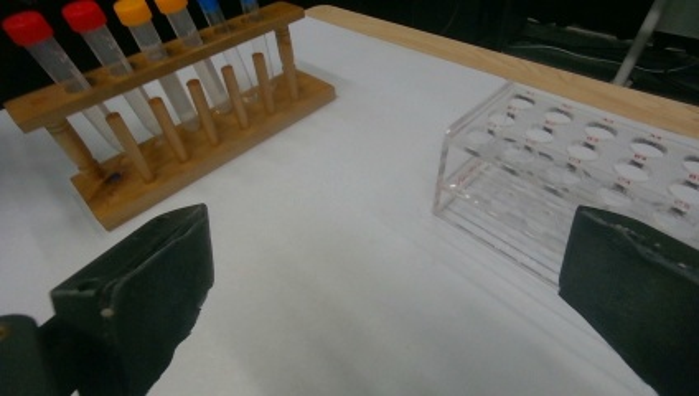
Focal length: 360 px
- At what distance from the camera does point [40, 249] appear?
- 258mm
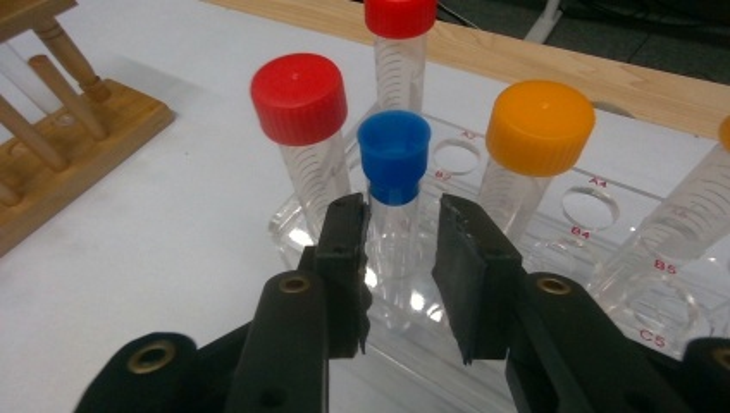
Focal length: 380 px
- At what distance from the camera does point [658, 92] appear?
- 289mm
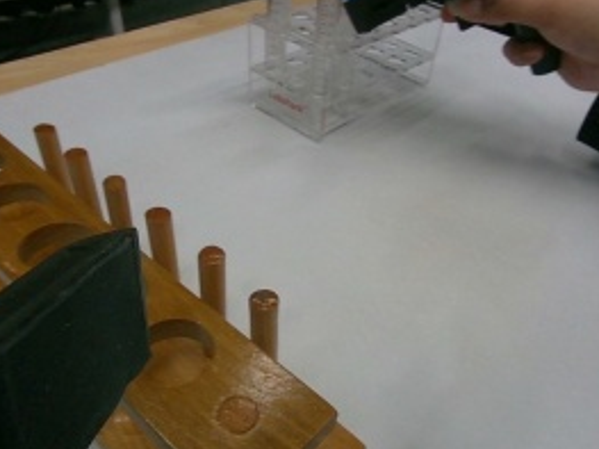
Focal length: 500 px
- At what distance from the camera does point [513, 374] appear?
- 233mm
